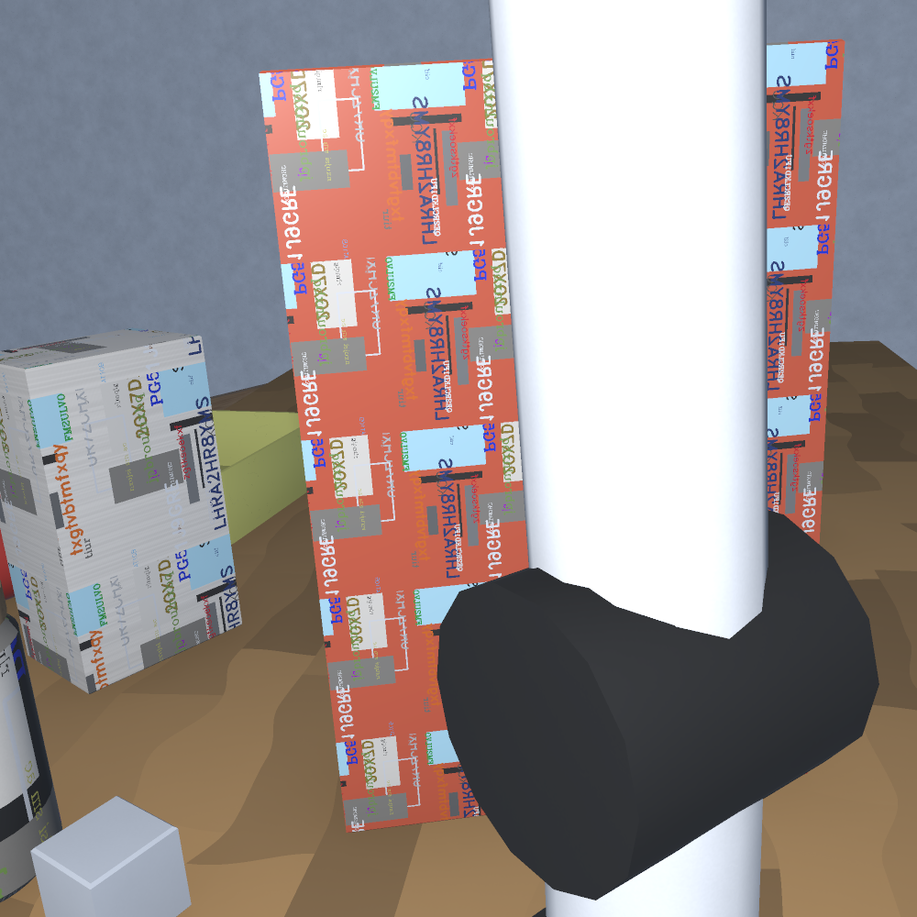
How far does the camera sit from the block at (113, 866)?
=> 31.0 cm
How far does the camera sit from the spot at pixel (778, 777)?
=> 20.2 cm
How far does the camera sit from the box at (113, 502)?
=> 47.9 cm
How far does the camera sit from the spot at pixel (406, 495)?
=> 33.4 cm
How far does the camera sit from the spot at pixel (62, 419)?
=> 45.3 cm
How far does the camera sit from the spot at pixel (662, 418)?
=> 17.9 cm
